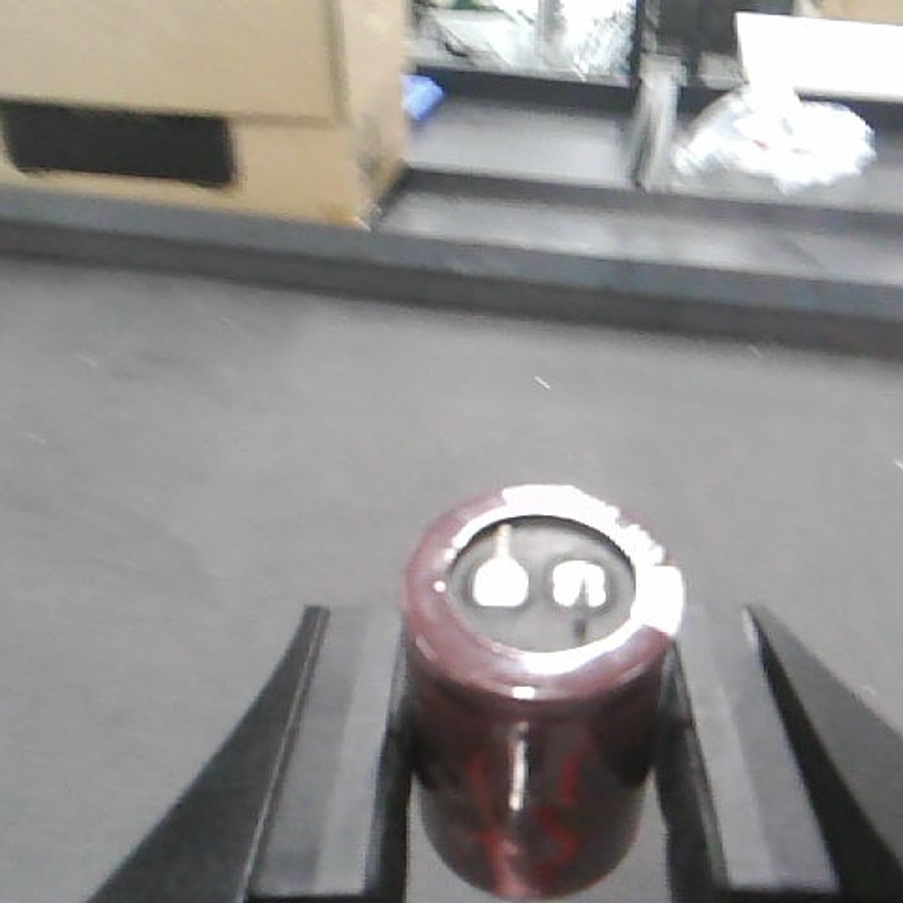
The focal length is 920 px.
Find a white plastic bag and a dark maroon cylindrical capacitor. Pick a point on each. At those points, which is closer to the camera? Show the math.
White plastic bag: pixel (757, 130), depth ≈ 153.7 cm
Dark maroon cylindrical capacitor: pixel (544, 602), depth ≈ 10.3 cm
Compare the depths: 10.3 < 153.7
Closer to the camera: dark maroon cylindrical capacitor
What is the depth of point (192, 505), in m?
0.67
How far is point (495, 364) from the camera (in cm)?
84.2
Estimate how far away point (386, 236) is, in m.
0.89
